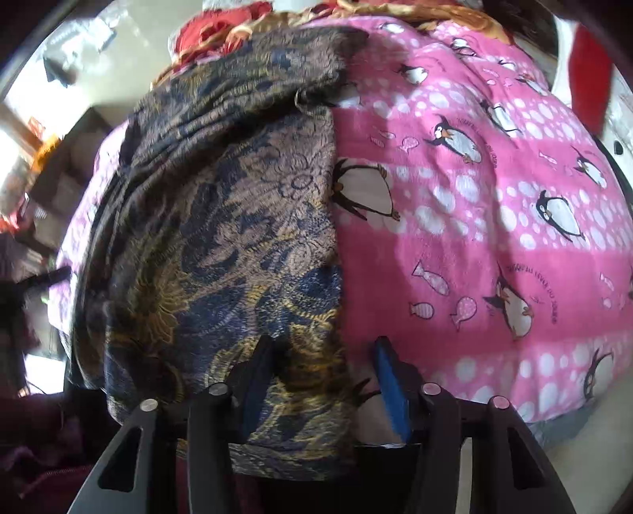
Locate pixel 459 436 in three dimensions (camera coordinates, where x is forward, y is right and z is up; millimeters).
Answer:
(50, 40, -44)

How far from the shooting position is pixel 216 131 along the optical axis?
0.200 m

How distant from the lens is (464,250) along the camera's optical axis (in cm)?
13.1

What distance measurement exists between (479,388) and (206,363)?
0.514ft

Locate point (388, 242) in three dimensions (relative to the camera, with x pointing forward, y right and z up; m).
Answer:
(0.133, 0.039, 0.021)

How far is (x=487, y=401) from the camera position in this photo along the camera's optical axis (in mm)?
102

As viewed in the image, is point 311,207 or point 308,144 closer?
point 311,207

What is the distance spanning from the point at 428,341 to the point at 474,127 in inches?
7.86

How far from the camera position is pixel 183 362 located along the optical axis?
0.428 ft

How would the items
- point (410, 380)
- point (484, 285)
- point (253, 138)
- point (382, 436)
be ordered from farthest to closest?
point (253, 138), point (484, 285), point (382, 436), point (410, 380)

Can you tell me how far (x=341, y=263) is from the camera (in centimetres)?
12.3

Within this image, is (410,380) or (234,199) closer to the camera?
(410,380)

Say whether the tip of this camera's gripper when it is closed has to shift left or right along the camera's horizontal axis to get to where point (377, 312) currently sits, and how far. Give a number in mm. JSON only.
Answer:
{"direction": "right", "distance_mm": 29}

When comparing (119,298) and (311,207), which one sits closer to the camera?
(311,207)

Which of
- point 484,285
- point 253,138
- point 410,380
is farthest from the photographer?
point 253,138

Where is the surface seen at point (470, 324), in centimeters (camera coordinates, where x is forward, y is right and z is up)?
(11.7, 8.5, -2.5)

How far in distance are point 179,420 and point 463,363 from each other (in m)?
0.135

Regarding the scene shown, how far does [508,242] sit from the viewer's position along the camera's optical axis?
0.448 feet

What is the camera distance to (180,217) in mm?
192

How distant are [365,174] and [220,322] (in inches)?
5.21

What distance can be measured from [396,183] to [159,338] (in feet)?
0.652

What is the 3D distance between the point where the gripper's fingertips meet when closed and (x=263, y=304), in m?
0.039

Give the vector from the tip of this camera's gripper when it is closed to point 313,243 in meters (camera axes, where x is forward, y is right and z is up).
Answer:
(0.001, -0.004, 0.056)

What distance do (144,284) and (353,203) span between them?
17.8cm

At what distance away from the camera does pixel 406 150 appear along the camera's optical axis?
0.162m

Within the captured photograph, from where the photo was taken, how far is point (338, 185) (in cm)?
14.6

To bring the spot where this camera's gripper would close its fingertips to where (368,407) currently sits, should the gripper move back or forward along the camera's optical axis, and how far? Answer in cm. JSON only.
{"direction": "back", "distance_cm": 2.2}
